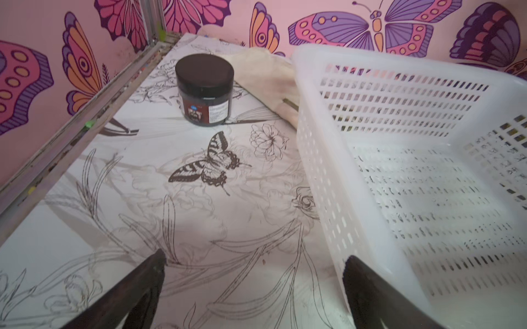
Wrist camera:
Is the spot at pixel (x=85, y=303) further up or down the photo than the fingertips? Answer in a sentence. In the photo, the spot at pixel (x=85, y=303) appears further down.
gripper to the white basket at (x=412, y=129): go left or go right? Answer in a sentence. For alignment with the white basket, the direction of travel is right.
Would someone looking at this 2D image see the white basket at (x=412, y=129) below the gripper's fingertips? No.
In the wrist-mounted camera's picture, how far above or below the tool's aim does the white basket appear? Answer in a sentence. Viewed through the wrist-mounted camera, the white basket is displaced vertically from the gripper's boresight by 0.006 m up.
